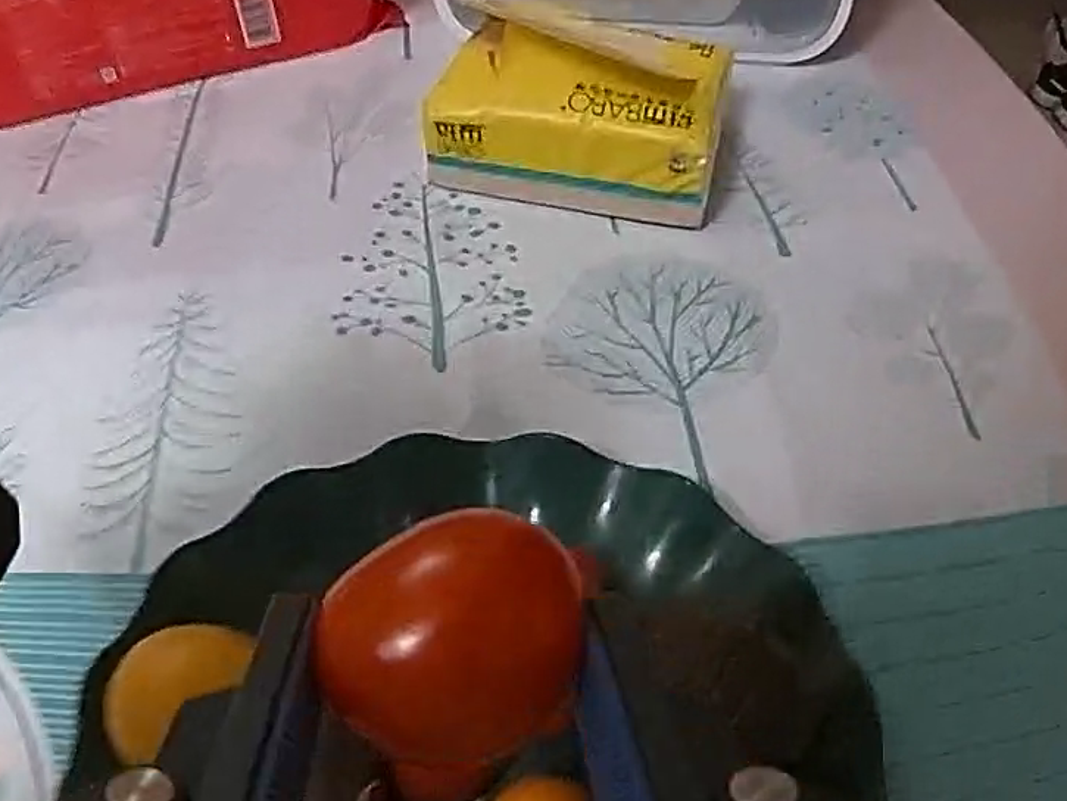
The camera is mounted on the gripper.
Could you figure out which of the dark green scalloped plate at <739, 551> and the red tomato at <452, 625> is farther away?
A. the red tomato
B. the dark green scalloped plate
B
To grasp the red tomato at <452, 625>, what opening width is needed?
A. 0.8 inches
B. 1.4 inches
B
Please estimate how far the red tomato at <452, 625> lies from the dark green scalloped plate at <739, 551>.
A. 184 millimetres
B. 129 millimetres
A
